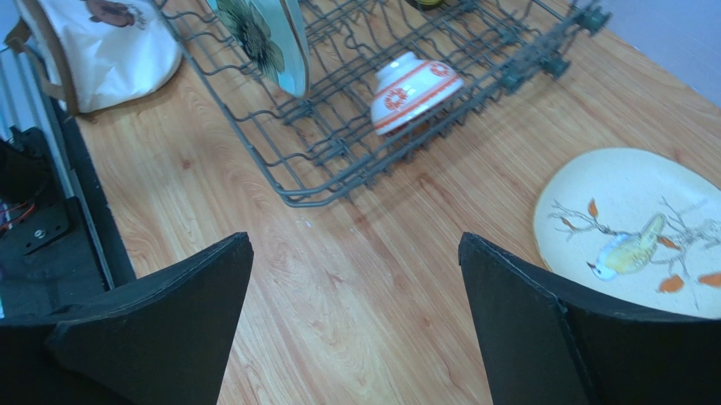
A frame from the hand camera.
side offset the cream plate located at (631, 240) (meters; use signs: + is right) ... +0.293
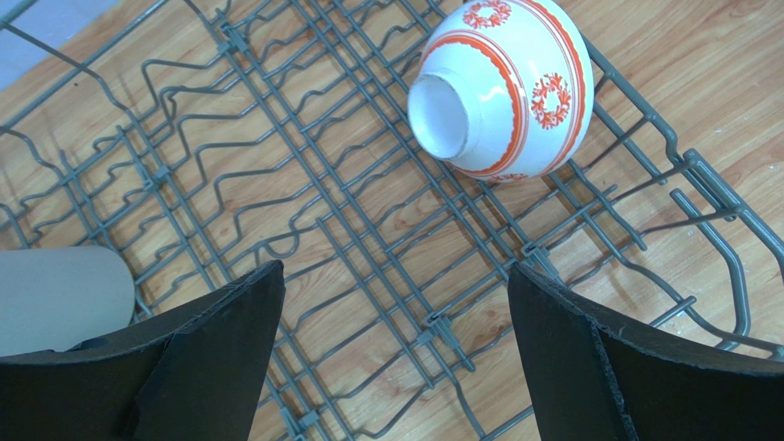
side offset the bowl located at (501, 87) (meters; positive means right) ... +0.051
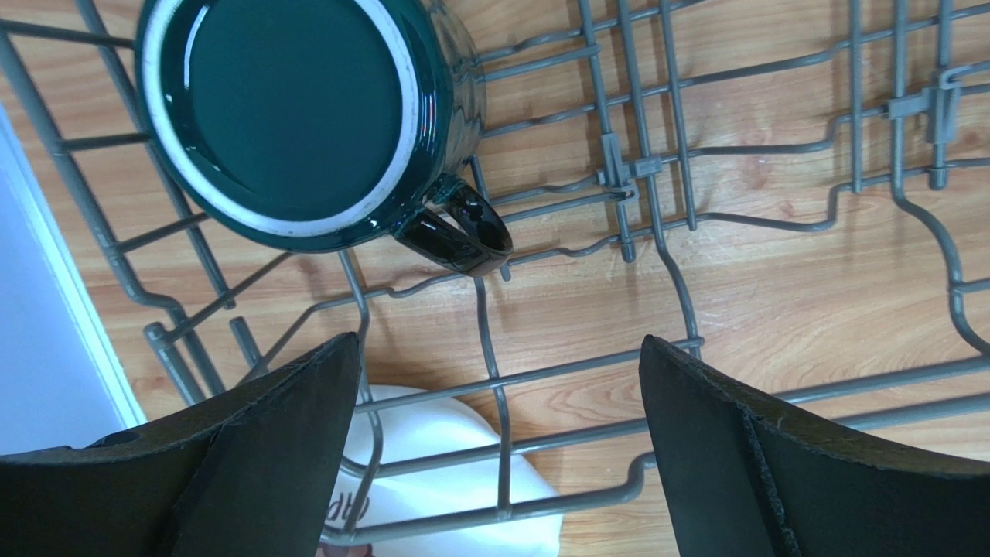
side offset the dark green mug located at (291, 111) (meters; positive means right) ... -0.052
